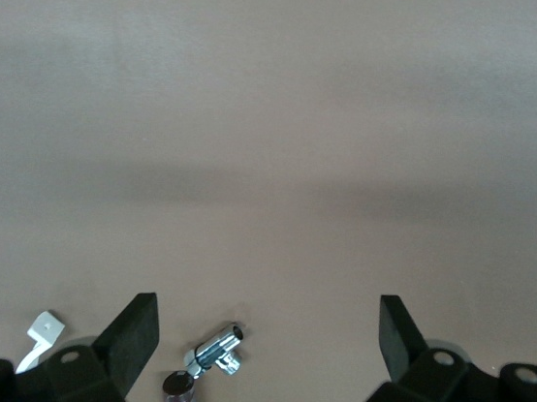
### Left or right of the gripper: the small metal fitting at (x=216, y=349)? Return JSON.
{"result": "left"}

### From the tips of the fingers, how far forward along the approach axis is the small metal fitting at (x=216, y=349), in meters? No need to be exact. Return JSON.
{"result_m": 0.17}

